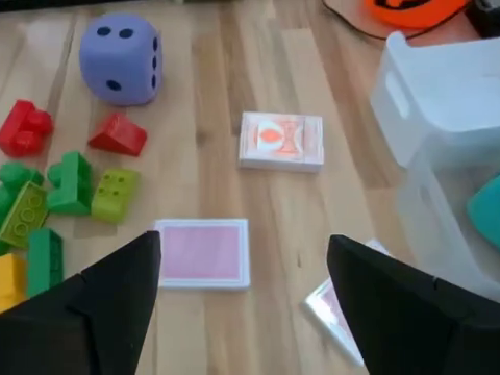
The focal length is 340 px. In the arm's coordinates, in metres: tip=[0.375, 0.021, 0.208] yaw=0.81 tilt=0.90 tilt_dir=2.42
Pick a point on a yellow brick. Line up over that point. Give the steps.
Yellow brick: at (1, 271)
Where the gripper would land: (236, 337)
Error right in the picture ≈ -0.212 m
Error up in the picture ≈ 0.050 m
Picture right, in the arm's axes = (cos(yaw), sin(yaw)) = (cos(0.81), sin(0.81)) = (0.689, 0.724)
Picture up, in the arm's axes = (-sin(yaw), cos(yaw)) = (-0.724, 0.689)
Move = error right × picture right + error up × picture up = -0.212 × (0.689, 0.724) + 0.050 × (-0.724, 0.689) = (-0.182, -0.119) m
Target = tip + move = (0.375, 0.021) + (-0.182, -0.119) = (0.193, -0.098) m
Length of the move = √((-0.182)² + (-0.119)²) = 0.217 m
Lined up already (within 0.02 m)? 0.217 ≥ 0.02, so no
